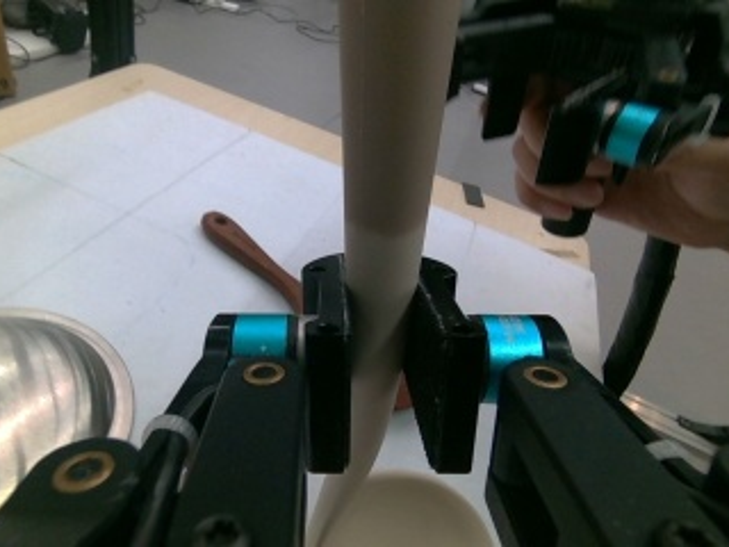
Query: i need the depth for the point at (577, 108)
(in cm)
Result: 13.6 cm, roughly.
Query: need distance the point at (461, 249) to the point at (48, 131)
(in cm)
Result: Close to 38.3 cm.
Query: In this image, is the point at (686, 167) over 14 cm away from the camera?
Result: Yes
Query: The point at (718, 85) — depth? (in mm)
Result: About 158 mm from the camera.
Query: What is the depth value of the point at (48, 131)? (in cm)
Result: Looks like 41.7 cm.
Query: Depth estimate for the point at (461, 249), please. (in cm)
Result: 45.2 cm from the camera.
